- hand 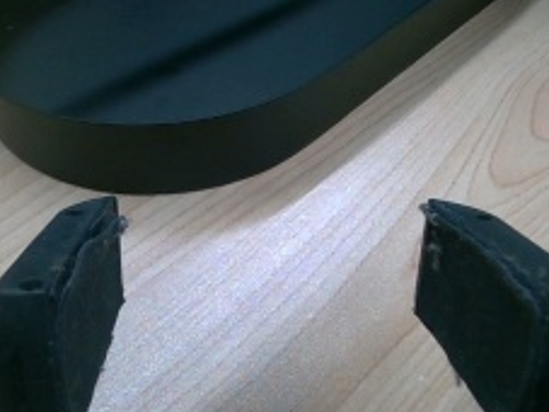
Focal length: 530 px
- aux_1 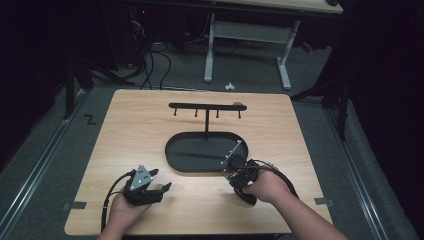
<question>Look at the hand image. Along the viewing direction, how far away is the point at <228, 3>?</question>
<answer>0.238 m</answer>
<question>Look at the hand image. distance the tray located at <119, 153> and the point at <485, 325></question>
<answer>0.111 m</answer>
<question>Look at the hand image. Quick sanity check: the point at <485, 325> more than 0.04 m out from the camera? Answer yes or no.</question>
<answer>yes</answer>
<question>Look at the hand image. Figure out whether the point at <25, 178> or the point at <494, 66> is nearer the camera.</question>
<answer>the point at <25, 178></answer>
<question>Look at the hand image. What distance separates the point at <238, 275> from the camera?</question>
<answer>0.152 m</answer>
